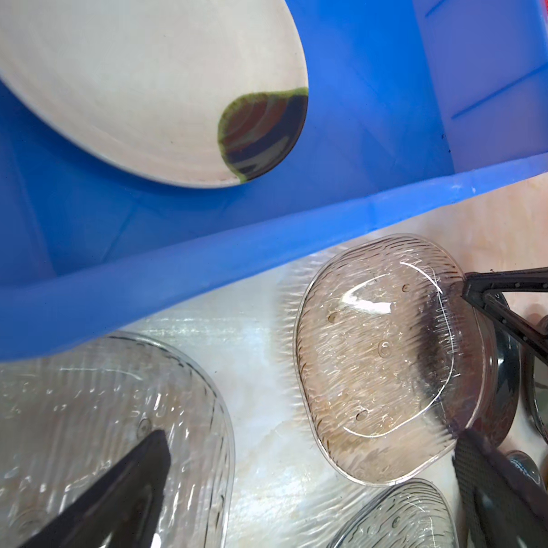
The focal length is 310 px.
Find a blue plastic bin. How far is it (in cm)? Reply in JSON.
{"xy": [20, 206], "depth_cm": 12.0}
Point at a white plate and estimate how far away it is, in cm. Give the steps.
Location: (133, 75)
Opposite edges: (15, 93), (307, 93)
Size in pixels = 307 - 15 = 292 px
Real size ≈ 13.6 cm
Depth = focal length * real size / size in pixels = 310 * 13.6 / 292 = 14.4 cm
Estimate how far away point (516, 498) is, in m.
0.07
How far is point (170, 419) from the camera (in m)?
0.15
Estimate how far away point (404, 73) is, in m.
0.28
